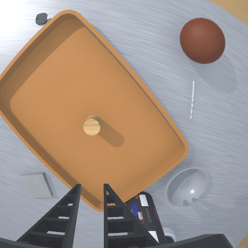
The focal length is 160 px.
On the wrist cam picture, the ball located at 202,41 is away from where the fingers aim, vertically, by 12.7 centimetres up.
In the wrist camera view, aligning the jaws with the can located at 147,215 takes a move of 7.0 centimetres to the right and 11.2 centimetres down.
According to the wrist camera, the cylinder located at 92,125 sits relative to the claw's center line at 1.5 centimetres up.
